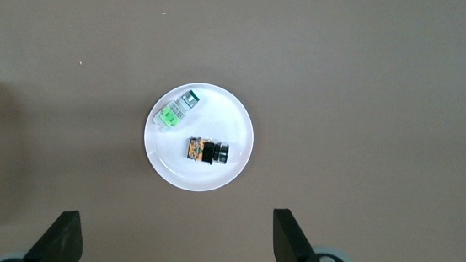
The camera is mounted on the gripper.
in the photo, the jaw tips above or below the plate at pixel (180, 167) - Below.
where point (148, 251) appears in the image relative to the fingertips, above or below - Below.
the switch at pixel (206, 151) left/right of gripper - Right.
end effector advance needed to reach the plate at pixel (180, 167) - 39.5 cm.
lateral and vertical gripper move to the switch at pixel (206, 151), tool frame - Right: 2.8 cm and down: 7.2 cm.
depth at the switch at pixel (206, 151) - 53.8 cm.
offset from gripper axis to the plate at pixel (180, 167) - Left: 1.6 cm and down: 10.8 cm.
